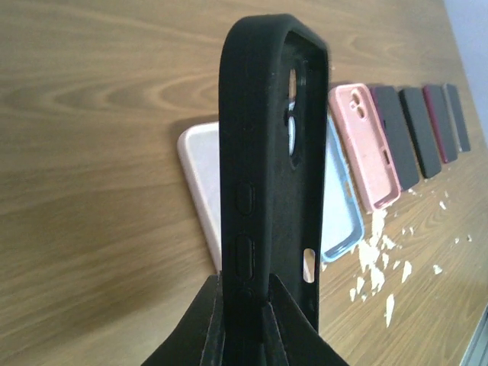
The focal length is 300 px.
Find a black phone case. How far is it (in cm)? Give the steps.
Position in the image: (412, 102)
Edges: (408, 87), (433, 175)
Size in the image = √((433 - 408)² + (175 - 87)²) = 91 px
Real size ≈ 14.6 cm
Depth = focal length × real size / size in the image = 300 × 14.6 / 91 = 48.1 cm
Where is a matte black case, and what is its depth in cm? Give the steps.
Position in the image: (451, 91)
Edges: (449, 84), (465, 151)
Size in the image = √((465 - 449)² + (151 - 84)²) = 69 px
Real size ≈ 14.6 cm
Depth = focal length × real size / size in the image = 300 × 14.6 / 69 = 63.5 cm
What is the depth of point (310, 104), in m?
0.12
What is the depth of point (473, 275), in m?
0.52
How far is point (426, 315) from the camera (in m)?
0.39
